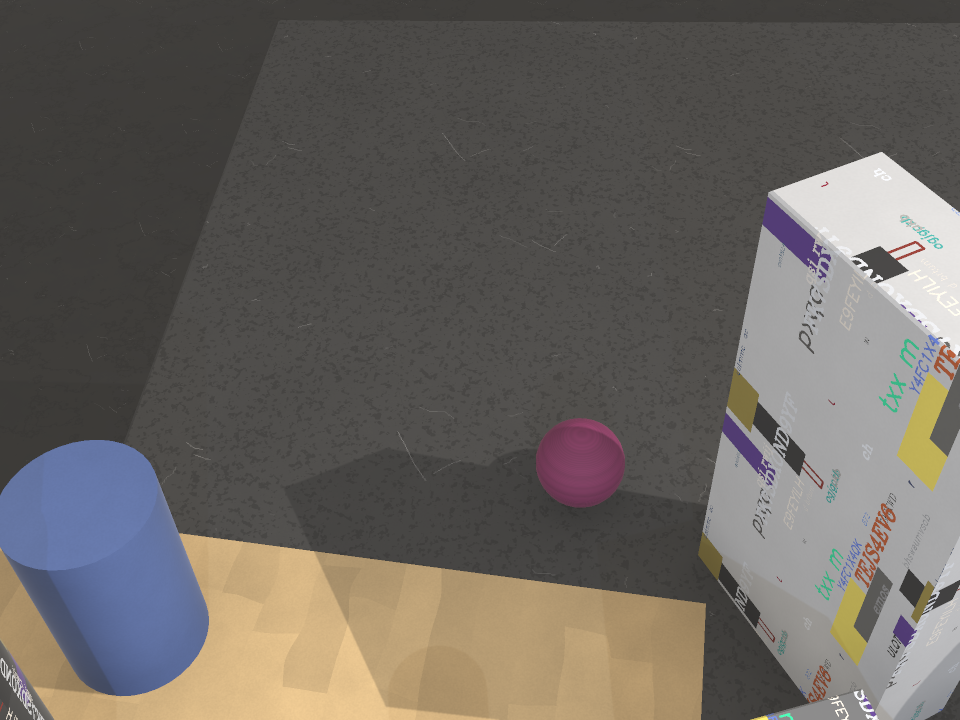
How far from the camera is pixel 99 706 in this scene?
410mm

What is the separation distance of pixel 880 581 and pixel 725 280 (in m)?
0.251

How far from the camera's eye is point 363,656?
1.381ft

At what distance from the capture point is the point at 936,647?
1.135ft

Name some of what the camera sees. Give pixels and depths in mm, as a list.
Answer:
- ball (580, 462): 441 mm

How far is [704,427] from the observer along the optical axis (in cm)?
49.4

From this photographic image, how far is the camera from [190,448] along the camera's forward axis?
49.5cm

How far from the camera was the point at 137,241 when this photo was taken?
185.9 centimetres

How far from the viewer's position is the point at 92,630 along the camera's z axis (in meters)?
0.379

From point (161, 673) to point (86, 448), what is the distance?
0.294 ft

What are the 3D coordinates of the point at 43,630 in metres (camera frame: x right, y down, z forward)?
(-0.169, 0.105, 0.433)

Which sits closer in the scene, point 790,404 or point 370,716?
point 790,404

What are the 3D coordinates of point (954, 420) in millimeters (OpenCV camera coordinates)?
(118, 15, 277)

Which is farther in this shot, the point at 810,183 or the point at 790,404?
the point at 790,404

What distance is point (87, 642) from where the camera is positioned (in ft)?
1.263

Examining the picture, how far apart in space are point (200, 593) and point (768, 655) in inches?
8.48

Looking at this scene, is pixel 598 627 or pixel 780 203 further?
pixel 598 627

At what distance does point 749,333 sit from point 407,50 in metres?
0.436
